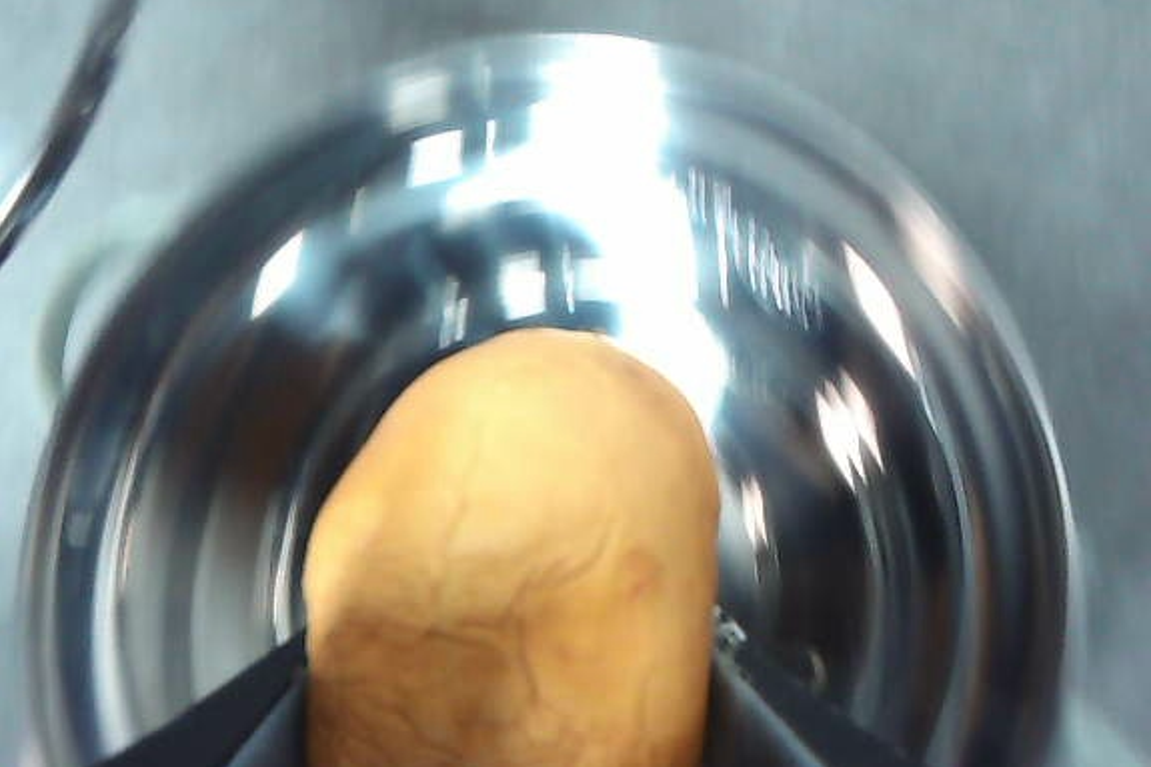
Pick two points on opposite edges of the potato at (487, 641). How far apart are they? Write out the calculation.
Physical size ≈ 4.8 cm
Edges: (307, 641), (713, 641)
Size in the image = 713 - 307 = 406 px
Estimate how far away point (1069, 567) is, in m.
0.187
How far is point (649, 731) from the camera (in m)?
0.097
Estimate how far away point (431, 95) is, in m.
0.237
